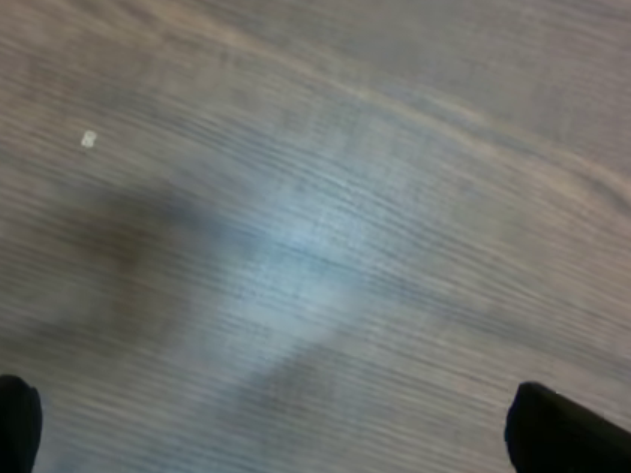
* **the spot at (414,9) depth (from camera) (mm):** 196
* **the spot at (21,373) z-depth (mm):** 150
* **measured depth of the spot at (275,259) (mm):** 174
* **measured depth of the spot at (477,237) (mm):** 194
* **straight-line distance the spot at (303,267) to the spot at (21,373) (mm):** 100
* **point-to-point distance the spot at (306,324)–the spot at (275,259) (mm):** 26
